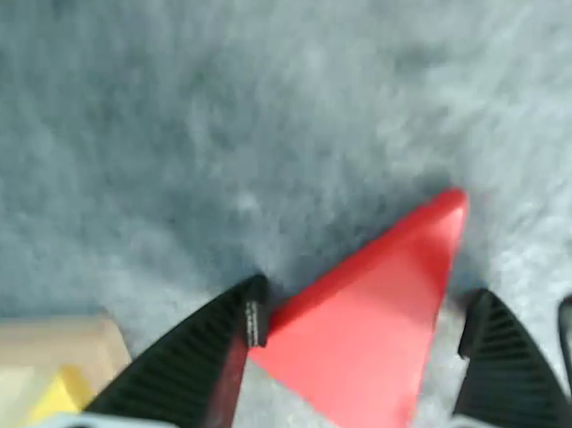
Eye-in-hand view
In the actual world, the surface at (x=180, y=231) is how far from the surface at (x=282, y=258), in inches? Just the number.
1.0
Who is nearer to the camera, the blurred tray at (x=34, y=345) or the surface at (x=58, y=52)?
surface at (x=58, y=52)
Is the surface at (x=210, y=304) less than 9 inches away from where the picture was taken?
Yes.
I'd like the distance from the camera to the surface at (x=386, y=259). Answer in inches. Just the number.
3.9
If I'm looking through this camera, how far away is the surface at (x=180, y=231), in inches? Just the number.
4.4
